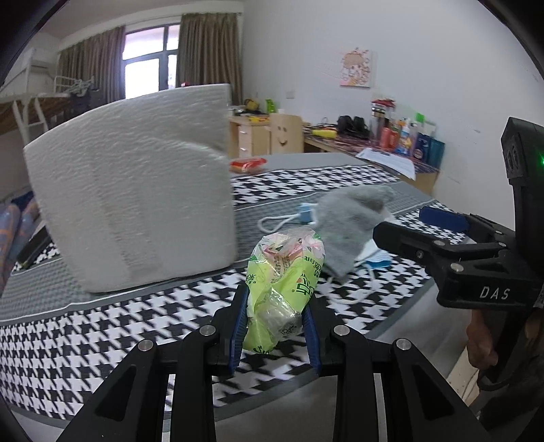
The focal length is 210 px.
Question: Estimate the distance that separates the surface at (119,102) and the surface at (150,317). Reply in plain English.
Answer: The distance from the surface at (119,102) to the surface at (150,317) is 16.5 cm.

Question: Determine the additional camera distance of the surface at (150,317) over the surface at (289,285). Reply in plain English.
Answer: The camera's distance to the surface at (150,317) is greater than its distance to the surface at (289,285) by 4.6 cm.

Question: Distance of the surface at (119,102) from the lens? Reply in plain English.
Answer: The camera sees the surface at (119,102) at a depth of 8.4 cm.

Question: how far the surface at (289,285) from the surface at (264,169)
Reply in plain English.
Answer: In the real scene, the surface at (289,285) and the surface at (264,169) are separated by 38.4 cm, point to point.

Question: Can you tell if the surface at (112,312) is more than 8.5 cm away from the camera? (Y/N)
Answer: Y

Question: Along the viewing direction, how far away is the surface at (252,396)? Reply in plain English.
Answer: Along the camera's viewing axis, the surface at (252,396) is 10.5 cm out.

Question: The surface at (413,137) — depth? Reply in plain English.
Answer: From the lens, the surface at (413,137) is about 81.6 cm away.

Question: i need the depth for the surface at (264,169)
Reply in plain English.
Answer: The z-distance from the camera to the surface at (264,169) is 44.2 cm.

